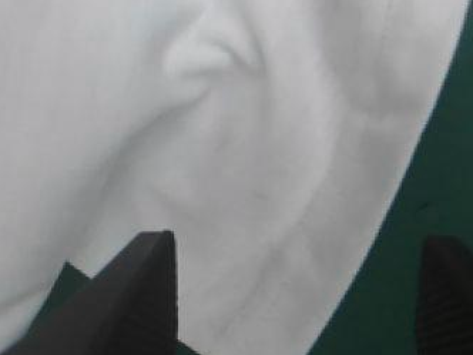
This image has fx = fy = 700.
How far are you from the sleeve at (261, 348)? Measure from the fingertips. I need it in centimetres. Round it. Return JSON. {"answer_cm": 8}
